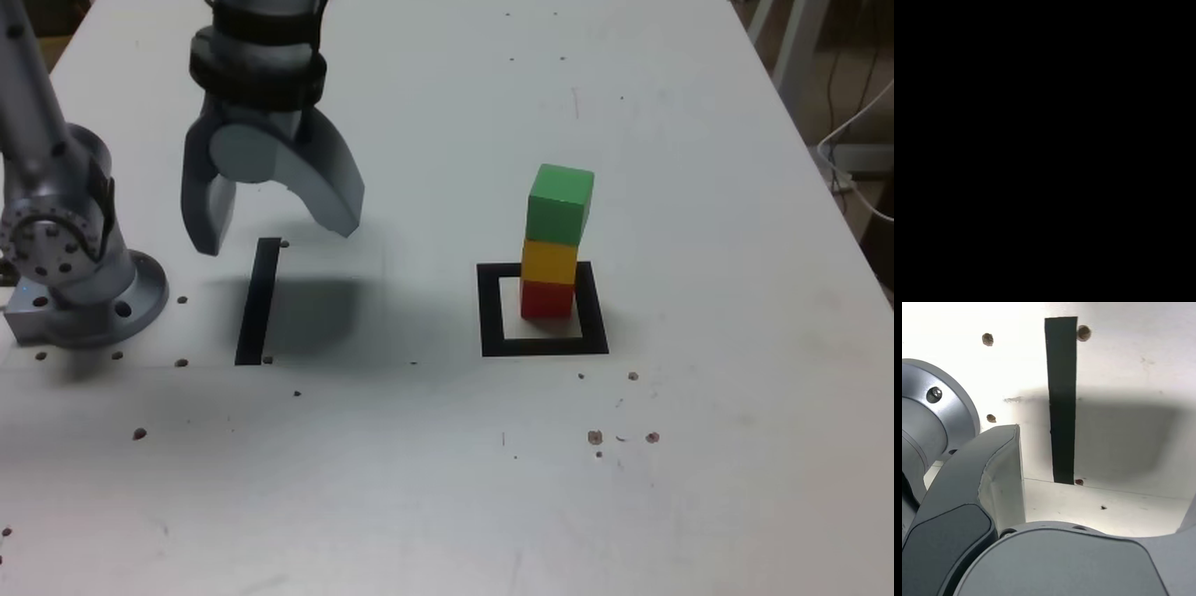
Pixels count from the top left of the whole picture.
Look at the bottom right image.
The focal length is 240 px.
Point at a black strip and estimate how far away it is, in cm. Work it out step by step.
Location: (1061, 400)
Edges: (1049, 400), (1075, 400)
Apparent size = 1075 − 1049 = 26 px
True size ≈ 2.0 cm
Depth = focal length × true size ÷ apparent size = 240 × 2.0 ÷ 26 = 18.5 cm
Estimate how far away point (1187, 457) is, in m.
0.181
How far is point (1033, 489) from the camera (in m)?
0.259
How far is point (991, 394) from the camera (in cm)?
19.4
